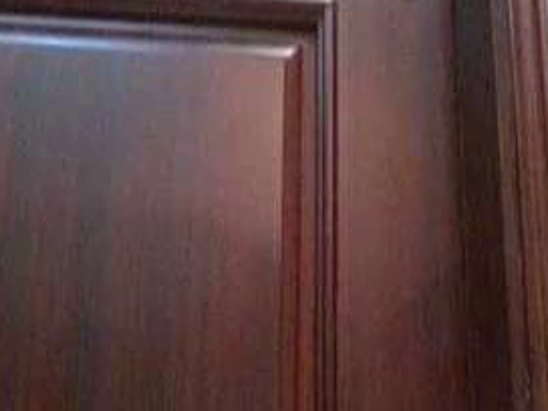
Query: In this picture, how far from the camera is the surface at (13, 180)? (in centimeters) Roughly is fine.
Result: 59
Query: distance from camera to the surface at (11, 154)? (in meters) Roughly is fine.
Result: 0.59
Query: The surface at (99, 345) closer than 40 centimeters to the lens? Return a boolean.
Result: false
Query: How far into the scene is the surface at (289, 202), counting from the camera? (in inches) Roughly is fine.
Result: 23
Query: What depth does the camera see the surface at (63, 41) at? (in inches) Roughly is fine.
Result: 24
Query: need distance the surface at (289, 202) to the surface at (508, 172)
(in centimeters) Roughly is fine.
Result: 19
